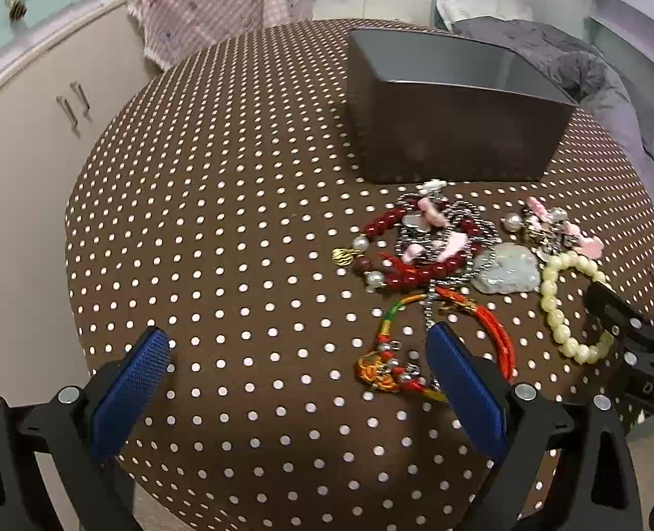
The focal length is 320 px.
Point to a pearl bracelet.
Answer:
[555, 311]

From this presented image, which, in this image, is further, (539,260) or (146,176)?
(146,176)

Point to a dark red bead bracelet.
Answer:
(415,270)

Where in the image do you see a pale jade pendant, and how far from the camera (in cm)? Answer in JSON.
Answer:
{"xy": [506, 270], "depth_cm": 14.3}

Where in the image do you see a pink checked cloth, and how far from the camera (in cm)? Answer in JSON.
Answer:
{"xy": [214, 2], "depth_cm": 68.4}

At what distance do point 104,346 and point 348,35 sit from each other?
23.1 centimetres

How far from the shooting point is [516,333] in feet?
0.437

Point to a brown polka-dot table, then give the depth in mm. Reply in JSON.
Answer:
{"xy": [219, 255], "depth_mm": 154}

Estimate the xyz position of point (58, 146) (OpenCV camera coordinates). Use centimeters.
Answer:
(-60.1, -25.7, 49.1)

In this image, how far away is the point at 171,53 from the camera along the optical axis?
0.814m

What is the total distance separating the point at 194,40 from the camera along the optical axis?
2.583ft

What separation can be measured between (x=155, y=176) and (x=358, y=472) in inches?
8.09

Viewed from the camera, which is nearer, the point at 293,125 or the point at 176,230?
the point at 176,230

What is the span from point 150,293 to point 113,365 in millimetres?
68

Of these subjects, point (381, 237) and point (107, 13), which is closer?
point (381, 237)

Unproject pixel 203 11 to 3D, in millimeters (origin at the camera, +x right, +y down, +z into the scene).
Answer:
(-371, -792, 707)

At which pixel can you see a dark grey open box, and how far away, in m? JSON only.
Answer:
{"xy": [457, 126], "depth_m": 0.150}

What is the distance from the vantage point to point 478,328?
13.6 centimetres

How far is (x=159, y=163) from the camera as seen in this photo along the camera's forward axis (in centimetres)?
19.1

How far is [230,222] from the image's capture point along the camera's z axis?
6.48 inches

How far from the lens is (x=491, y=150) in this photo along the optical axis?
16.6 cm

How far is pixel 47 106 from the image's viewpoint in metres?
0.423

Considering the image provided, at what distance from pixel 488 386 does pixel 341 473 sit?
6.6 centimetres
